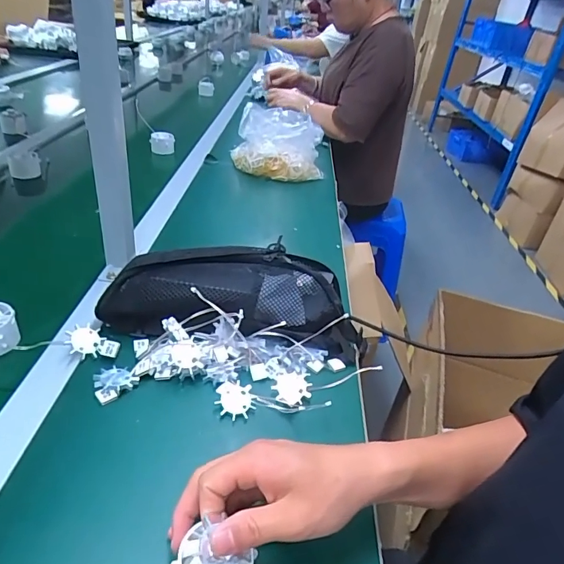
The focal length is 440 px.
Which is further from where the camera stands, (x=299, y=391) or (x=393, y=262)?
(x=393, y=262)

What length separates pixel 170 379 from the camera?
1.469ft

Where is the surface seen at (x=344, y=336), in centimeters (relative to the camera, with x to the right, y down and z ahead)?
(7.6, 6.6, 53.0)

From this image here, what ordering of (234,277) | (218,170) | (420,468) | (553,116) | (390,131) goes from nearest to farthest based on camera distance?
(420,468) < (234,277) < (218,170) < (390,131) < (553,116)

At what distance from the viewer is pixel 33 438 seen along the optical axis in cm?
37.7

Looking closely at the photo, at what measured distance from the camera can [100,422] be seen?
403 millimetres

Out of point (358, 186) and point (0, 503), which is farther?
point (358, 186)

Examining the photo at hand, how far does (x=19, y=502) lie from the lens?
340 mm

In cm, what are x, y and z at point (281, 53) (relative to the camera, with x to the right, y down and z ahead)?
(-0.4, -91.1, 171.2)

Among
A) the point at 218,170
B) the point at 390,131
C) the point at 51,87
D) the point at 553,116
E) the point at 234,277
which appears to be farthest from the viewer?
the point at 553,116

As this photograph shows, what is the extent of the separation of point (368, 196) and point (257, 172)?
49.4cm

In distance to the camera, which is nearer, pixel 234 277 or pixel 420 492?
pixel 420 492

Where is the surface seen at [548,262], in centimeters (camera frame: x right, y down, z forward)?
(130.4, -9.8, 212.6)

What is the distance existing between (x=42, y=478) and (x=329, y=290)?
0.334m

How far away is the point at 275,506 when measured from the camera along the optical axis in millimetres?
290

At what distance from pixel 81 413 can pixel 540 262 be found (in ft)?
7.665

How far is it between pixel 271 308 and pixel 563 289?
1.919m

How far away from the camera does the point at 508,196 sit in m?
2.482

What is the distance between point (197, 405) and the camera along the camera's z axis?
17.08 inches

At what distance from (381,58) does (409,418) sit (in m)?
0.869

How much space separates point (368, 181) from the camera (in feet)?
4.128

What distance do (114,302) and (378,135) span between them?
37.15 inches

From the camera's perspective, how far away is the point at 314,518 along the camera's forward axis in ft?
0.940
